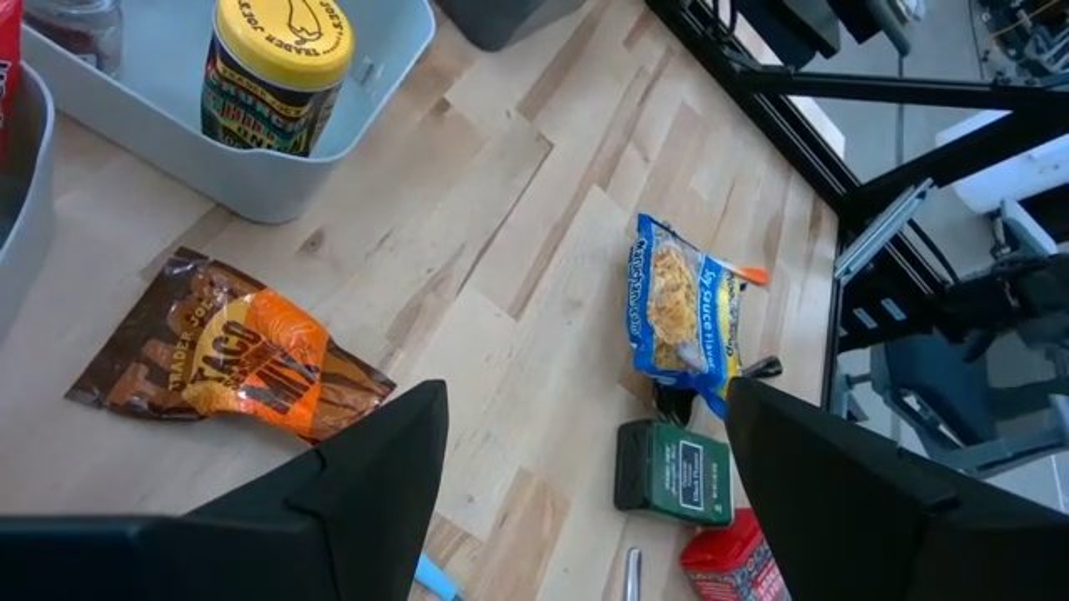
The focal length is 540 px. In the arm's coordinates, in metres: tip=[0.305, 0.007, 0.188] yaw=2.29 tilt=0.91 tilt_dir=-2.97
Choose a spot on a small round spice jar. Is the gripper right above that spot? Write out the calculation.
Small round spice jar: at (284, 40)
Spot straight below the gripper: (333, 476)
Offset right in the picture ≈ -0.067 m
Offset up in the picture ≈ 0.145 m
Picture right, in the arm's axes = (cos(yaw), sin(yaw)) = (cos(2.29), sin(2.29)) = (-0.659, 0.752)
Picture up, in the arm's axes = (-sin(yaw), cos(yaw)) = (-0.752, -0.659)
Move = offset right × picture right + offset up × picture up = -0.067 × (-0.659, 0.752) + 0.145 × (-0.752, -0.659) = (-0.065, -0.146) m
Goal = tip + move = (0.305, 0.007) + (-0.065, -0.146) = (0.240, -0.139) m
Length of the move = √((-0.065)² + (-0.146)²) = 0.160 m
Lined up (within 0.02 m)? 0.160 ≥ 0.02, so no
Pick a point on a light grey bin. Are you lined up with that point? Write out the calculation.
Light grey bin: at (27, 217)
Spot straight below the gripper: (333, 476)
Offset right in the picture ≈ -0.130 m
Offset up in the picture ≈ 0.076 m
Picture right, in the arm's axes = (cos(yaw), sin(yaw)) = (cos(2.29), sin(2.29)) = (-0.659, 0.752)
Picture up, in the arm's axes = (-sin(yaw), cos(yaw)) = (-0.752, -0.659)
Move = offset right × picture right + offset up × picture up = -0.130 × (-0.659, 0.752) + 0.076 × (-0.752, -0.659) = (0.029, -0.148) m
Goal = tip + move = (0.305, 0.007) + (0.029, -0.148) = (0.334, -0.141) m
Length of the move = √(0.029² + (-0.148)²) = 0.151 m
Lined up (within 0.02 m)? 0.151 ≥ 0.02, so no
